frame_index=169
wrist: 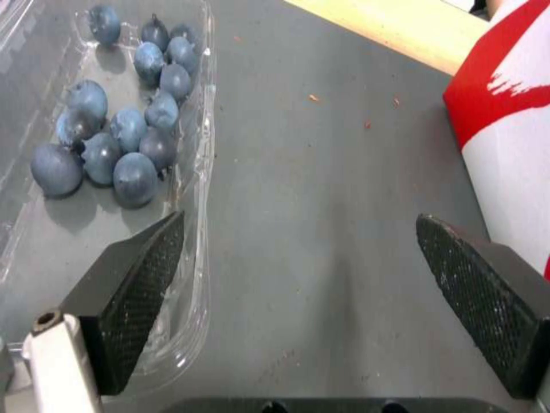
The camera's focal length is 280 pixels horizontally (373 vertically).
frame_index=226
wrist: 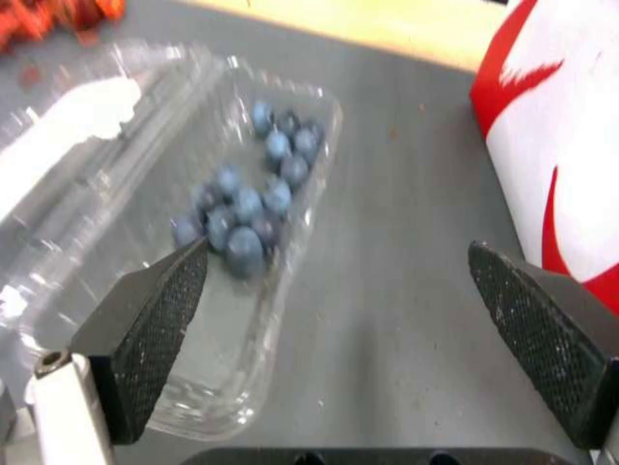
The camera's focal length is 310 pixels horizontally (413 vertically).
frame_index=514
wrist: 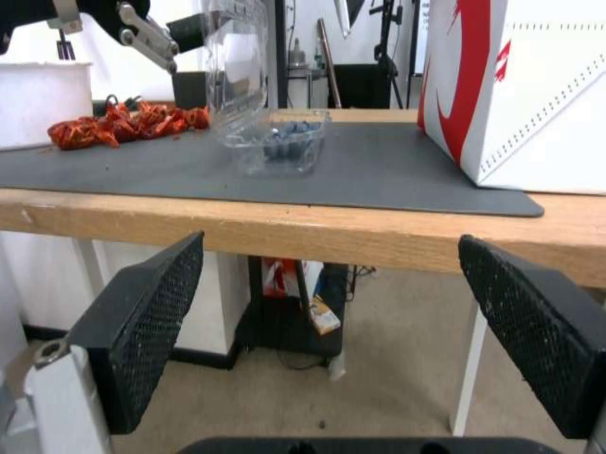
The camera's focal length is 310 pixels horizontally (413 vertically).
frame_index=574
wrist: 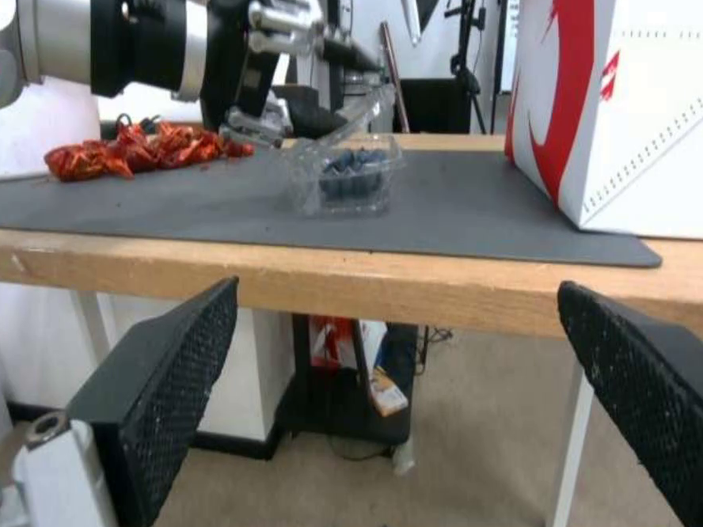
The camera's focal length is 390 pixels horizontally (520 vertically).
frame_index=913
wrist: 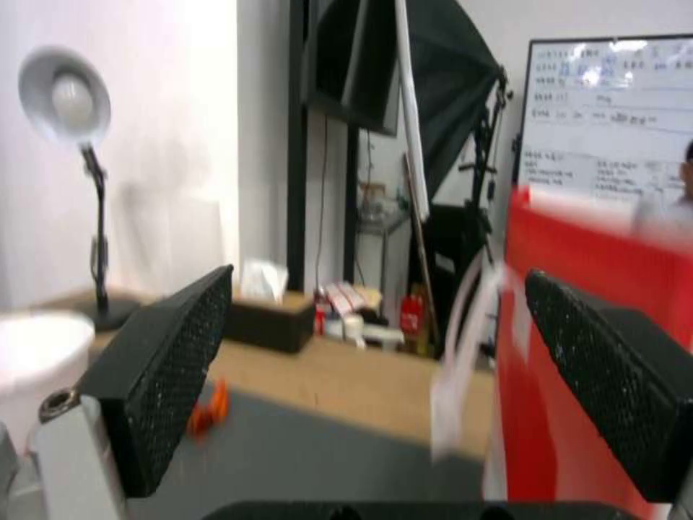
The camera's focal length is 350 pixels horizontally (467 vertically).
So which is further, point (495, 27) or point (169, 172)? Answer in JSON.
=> {"answer": "point (495, 27)"}
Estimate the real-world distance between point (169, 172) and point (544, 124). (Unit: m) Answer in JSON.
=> {"answer_m": 2.236}
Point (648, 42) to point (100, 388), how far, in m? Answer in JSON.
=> {"answer_m": 2.841}
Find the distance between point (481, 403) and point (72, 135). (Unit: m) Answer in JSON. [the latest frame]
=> {"answer_m": 0.814}
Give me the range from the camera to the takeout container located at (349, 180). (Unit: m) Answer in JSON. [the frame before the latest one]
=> {"answer_m": 0.306}
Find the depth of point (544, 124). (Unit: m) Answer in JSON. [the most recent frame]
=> {"answer_m": 2.241}
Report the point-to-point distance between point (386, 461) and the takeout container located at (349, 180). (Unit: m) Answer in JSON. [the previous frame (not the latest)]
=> {"answer_m": 1.060}
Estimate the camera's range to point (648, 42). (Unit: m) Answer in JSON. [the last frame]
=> {"answer_m": 2.047}
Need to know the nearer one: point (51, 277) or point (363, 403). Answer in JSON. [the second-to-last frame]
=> {"answer": "point (51, 277)"}
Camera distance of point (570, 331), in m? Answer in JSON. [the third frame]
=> {"answer_m": 0.071}
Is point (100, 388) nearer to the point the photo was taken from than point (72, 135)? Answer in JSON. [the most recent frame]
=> {"answer": true}
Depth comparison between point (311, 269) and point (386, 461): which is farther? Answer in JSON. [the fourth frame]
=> {"answer": "point (386, 461)"}
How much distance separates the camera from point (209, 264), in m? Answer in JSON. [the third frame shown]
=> {"answer_m": 1.117}
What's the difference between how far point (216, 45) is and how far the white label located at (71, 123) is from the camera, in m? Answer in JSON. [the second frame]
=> {"answer_m": 0.129}
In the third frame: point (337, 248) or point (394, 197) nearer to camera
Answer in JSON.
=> {"answer": "point (337, 248)"}
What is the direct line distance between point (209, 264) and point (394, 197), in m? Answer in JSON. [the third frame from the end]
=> {"answer_m": 0.969}
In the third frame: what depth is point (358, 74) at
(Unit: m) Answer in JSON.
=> {"answer_m": 2.725}
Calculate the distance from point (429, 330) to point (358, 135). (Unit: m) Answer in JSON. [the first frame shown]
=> {"answer_m": 0.122}
